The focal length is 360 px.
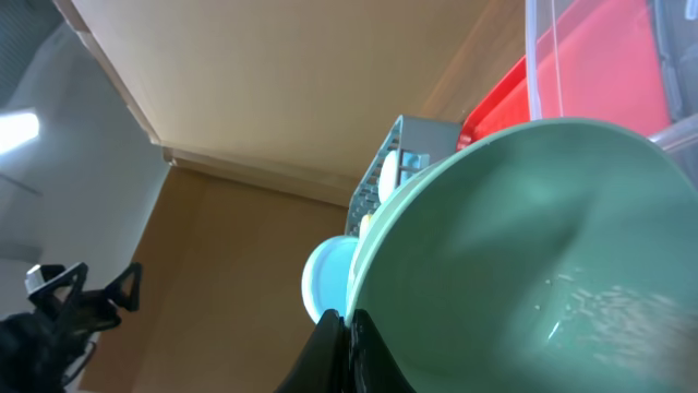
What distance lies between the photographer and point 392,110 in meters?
0.86

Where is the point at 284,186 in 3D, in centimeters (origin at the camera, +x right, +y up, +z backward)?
(-21.7, 3.3, -125.6)

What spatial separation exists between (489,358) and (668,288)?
6.5cm

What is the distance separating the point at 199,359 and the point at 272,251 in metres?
0.38

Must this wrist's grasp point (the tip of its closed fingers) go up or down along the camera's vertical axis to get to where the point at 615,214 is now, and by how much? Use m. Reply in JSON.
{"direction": "up", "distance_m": 0.028}

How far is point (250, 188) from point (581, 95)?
3.659 ft

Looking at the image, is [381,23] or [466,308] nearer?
[466,308]

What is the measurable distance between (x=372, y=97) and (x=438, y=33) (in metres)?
0.23

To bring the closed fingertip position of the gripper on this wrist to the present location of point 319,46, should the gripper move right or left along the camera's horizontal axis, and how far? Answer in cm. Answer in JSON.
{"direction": "left", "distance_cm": 5.2}

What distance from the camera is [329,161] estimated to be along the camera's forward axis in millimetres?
1134

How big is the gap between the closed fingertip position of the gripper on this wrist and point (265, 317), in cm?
110.0

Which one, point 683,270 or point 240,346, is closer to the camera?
point 683,270

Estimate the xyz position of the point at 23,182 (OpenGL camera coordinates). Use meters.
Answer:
(-2.274, 0.088, -2.475)

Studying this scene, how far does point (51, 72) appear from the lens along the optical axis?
2.79 metres

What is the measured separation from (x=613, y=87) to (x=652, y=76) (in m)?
0.04

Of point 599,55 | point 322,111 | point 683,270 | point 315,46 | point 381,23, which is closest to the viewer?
point 683,270

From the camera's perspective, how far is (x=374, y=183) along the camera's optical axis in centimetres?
86.7

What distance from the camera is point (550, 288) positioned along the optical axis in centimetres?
13.7

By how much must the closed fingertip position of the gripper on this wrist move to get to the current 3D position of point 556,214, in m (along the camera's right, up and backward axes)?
(0.078, 0.028, -0.035)

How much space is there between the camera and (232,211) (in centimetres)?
123.3

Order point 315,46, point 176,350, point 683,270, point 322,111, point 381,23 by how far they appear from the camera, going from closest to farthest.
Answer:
point 683,270 < point 381,23 < point 315,46 < point 322,111 < point 176,350

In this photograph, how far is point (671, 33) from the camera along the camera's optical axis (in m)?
0.23

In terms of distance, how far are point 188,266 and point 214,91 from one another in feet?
1.90

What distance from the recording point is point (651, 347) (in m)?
0.12

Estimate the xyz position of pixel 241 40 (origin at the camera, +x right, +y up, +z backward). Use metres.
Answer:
(-0.210, 0.311, -0.710)

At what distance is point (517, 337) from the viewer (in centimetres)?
14.0

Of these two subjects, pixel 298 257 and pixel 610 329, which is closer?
pixel 610 329
